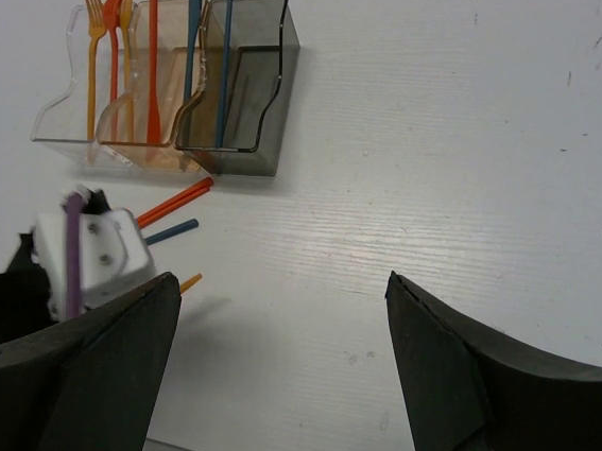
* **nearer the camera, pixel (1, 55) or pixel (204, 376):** pixel (204, 376)
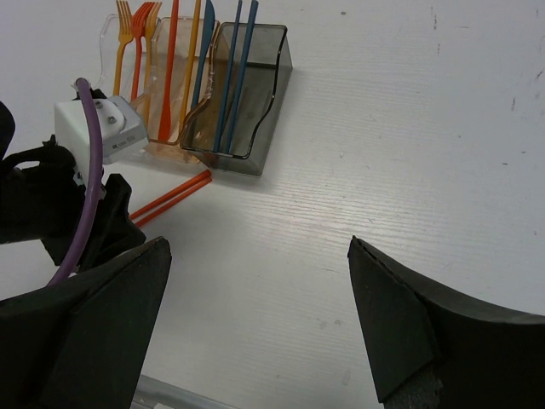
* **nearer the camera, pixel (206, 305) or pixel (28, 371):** pixel (28, 371)
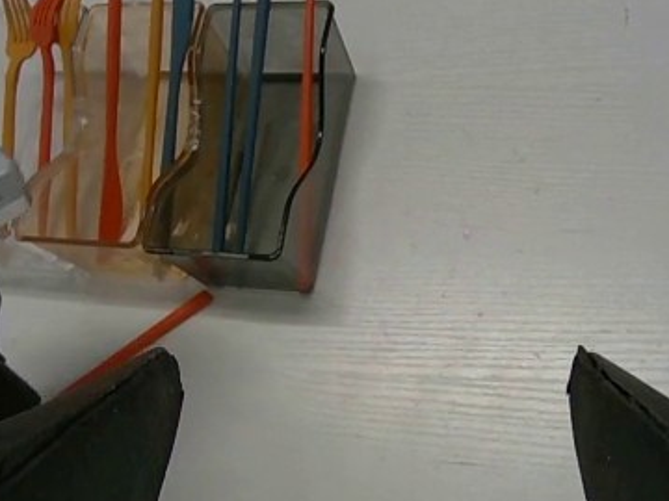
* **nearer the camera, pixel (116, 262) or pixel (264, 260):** pixel (264, 260)
